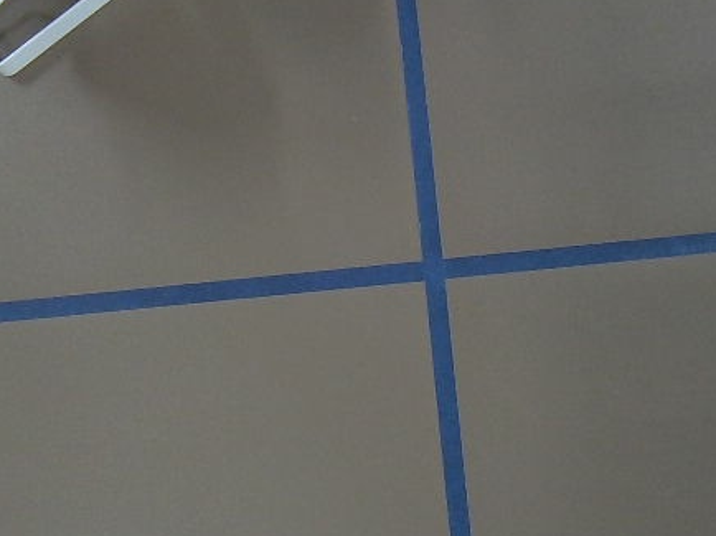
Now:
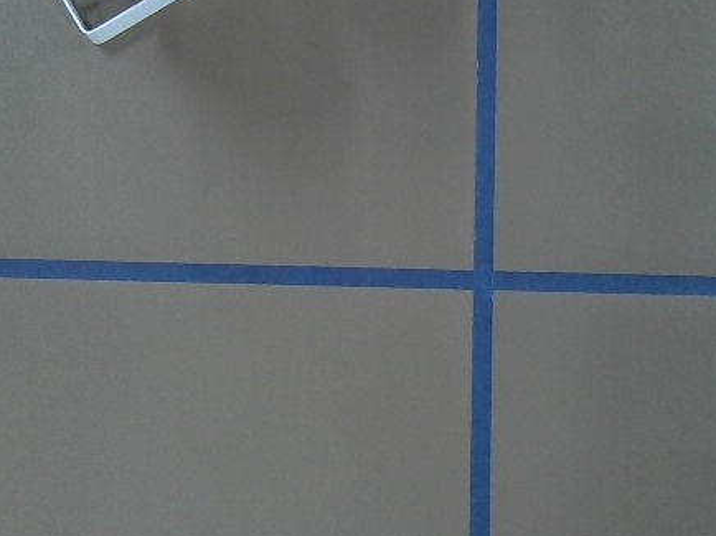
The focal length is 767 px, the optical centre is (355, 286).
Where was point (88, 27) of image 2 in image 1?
out of view
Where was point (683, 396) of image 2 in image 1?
[650, 363]
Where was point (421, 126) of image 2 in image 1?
[351, 120]
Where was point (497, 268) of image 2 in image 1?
[446, 255]
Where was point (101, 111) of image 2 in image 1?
[22, 145]
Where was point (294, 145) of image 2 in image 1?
[224, 156]
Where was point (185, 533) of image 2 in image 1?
out of view
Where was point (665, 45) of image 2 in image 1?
[591, 5]
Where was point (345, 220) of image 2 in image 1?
[285, 226]
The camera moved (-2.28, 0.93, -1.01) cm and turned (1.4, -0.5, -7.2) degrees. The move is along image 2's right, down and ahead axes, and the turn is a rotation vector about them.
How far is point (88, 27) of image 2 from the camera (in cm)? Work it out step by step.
Same point in image 1: out of view, so can't triangulate
Depth ≈ 40.4 cm
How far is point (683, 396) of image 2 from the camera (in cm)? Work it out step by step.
Same point in image 1: (650, 363)
Lens distortion: small
With the camera's turn undone = (650, 363) rotated by (-1.4, 0.5, 7.2) degrees = (645, 419)
Shift in x = 645 − 683 = -38 px
Pixels from centre = 645 − 355 = 290 px
Depth = (focal length × move right − pixels from centre × move ahead) / shift = (767 × (-2.28) − 290 × (-1.01)) / (-38) = (-1748.76 − (-292.9)) / (-38) = -1455.86 / (-38) = 38.3 cm
